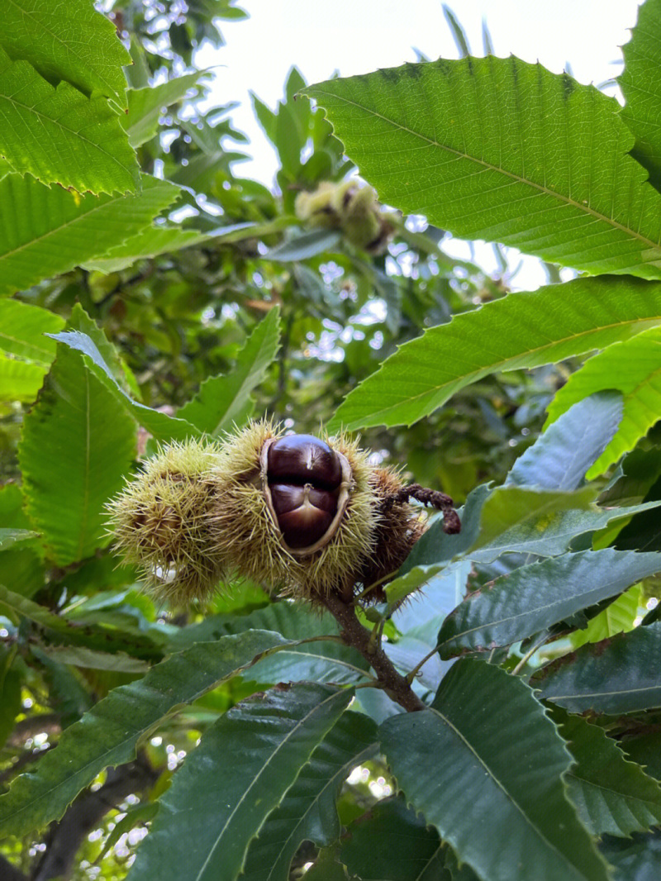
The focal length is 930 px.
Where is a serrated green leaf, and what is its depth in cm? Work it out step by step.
Pixel: (73, 459)
Opposite edges: (66, 564), (78, 355)
Size in pixels = √((78 − 66)² + (564 − 355)²) = 209 px
Real size ≈ 10.8 cm
Depth = focal length × real size / size in pixels = 930 × 10.8 / 209 = 48.1 cm
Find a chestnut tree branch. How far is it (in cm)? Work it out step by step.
Pixel: (372, 653)
Opposite edges: (328, 594), (415, 710)
Size in pixels = √((415 − 328)² + (710 − 594)²) = 145 px
Real size ≈ 5.6 cm
Depth = focal length × real size / size in pixels = 930 × 5.6 / 145 = 35.9 cm
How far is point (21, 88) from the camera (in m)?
0.354
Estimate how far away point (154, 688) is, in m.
0.344
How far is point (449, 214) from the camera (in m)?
0.391
